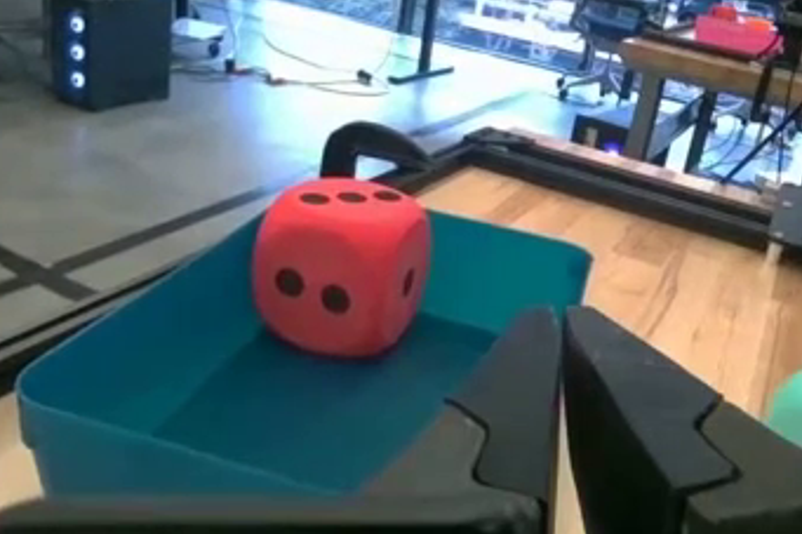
(1) Am I right that the red die is wider than 5 cm?
Solution: yes
(2) Find the depth of the red die.
Solution: Maybe 40 cm.
